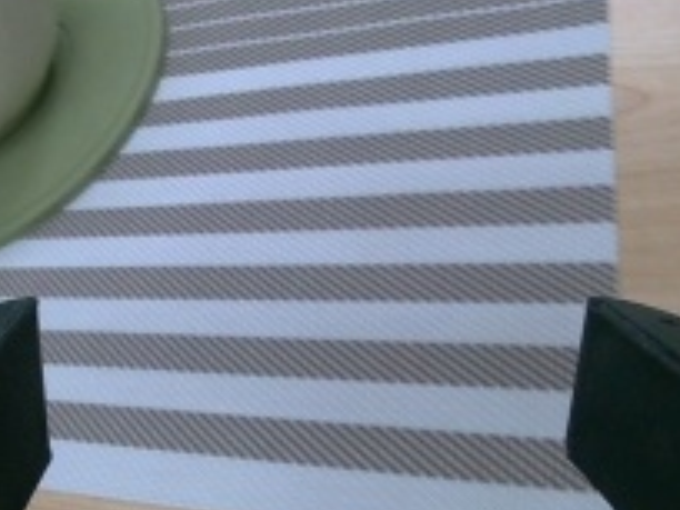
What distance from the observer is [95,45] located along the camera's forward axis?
0.909 ft

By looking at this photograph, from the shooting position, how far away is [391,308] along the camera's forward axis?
193 mm

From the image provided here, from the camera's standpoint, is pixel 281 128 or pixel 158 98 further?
pixel 158 98

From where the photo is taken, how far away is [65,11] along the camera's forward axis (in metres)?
0.29

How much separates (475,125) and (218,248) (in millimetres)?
83

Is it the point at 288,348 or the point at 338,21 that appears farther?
the point at 338,21

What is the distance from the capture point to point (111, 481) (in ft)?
0.61

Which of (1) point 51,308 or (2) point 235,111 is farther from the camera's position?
(2) point 235,111

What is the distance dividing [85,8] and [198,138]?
9.6cm

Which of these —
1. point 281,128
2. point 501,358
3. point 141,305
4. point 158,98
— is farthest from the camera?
point 158,98

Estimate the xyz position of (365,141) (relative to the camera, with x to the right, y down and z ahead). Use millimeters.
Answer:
(7, -34, 224)

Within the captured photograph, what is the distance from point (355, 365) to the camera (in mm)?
188

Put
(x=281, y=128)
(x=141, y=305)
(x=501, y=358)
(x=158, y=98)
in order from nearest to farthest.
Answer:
(x=501, y=358) < (x=141, y=305) < (x=281, y=128) < (x=158, y=98)

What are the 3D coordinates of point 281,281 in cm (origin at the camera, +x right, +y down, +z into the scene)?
(-1.7, 0.8, 20.6)

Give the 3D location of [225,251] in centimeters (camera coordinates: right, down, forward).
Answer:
(-3.5, -0.1, 21.6)

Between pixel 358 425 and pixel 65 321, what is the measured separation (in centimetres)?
10.1

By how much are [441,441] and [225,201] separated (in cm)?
10.1

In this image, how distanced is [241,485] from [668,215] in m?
0.12

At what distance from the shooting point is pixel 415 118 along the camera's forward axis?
22.4cm

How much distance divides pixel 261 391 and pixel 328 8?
0.14m

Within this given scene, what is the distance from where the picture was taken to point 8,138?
26.3 cm

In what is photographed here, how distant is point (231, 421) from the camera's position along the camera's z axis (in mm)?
187

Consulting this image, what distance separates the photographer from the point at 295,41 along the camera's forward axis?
255mm
